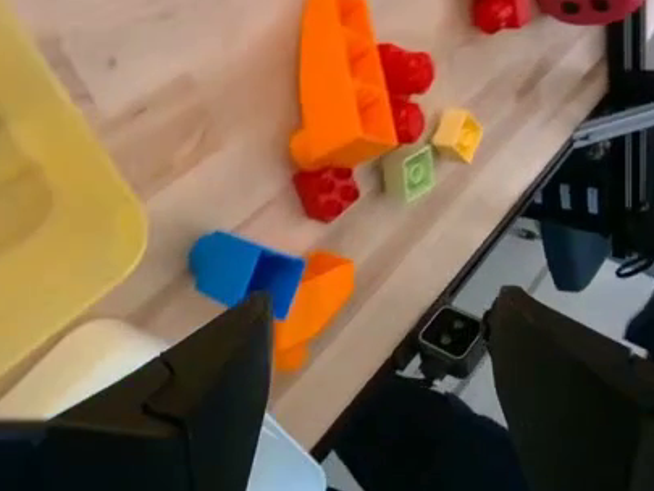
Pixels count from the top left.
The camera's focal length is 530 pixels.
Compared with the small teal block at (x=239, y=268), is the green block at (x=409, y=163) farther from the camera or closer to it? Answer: farther
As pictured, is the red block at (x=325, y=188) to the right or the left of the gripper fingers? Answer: left
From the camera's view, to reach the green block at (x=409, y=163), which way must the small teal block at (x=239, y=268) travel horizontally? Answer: right
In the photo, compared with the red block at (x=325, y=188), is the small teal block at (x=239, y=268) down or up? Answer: down
